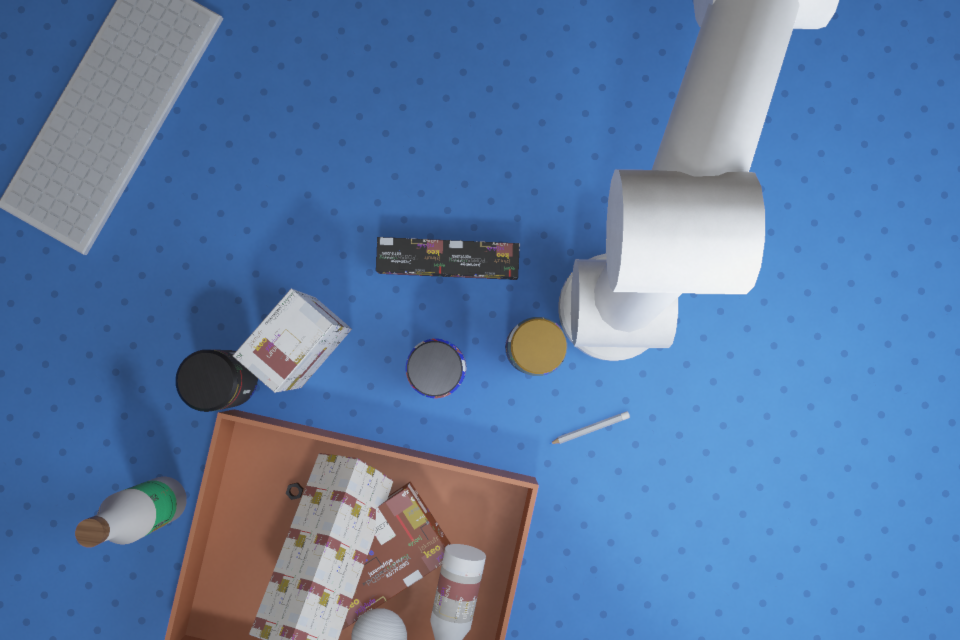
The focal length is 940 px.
How far away does the point at (328, 469) sit from the point where this was shot?
Answer: Roughly 3.7 ft from the viewpoint.
Could you tell me how far apart the point at (476, 271) and the point at (352, 241) really are?
Answer: Straight line: 0.6 ft.
what depth is the keyboard at (108, 117) at
Answer: Close to 4.0 ft.
